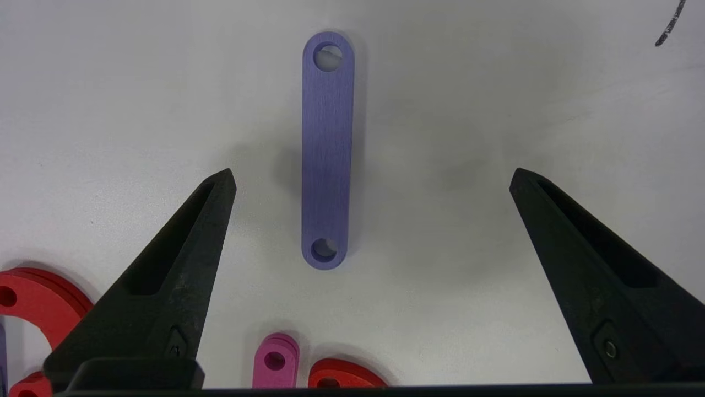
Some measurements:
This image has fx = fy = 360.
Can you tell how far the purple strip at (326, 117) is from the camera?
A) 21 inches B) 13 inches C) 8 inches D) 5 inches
D

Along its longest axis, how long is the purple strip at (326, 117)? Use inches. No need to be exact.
3 inches

